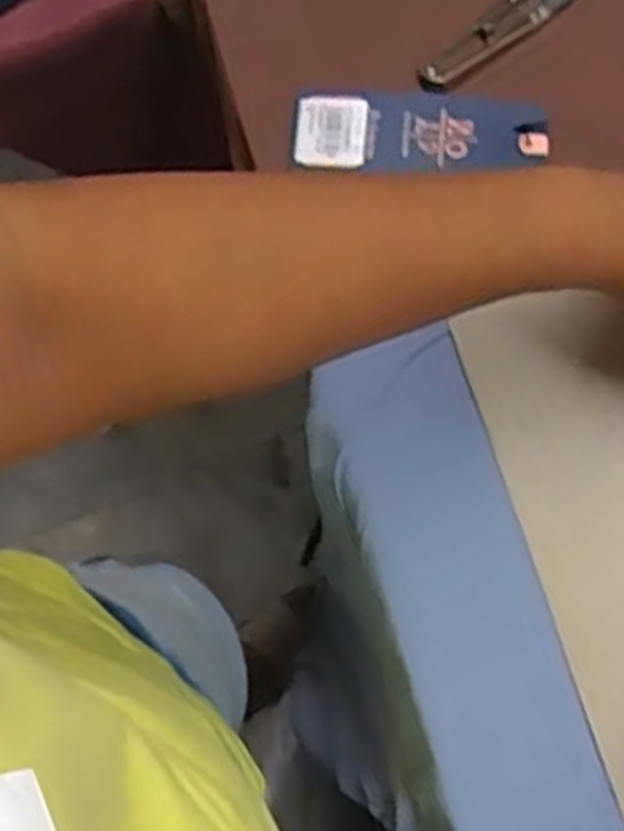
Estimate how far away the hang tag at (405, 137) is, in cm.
51.1
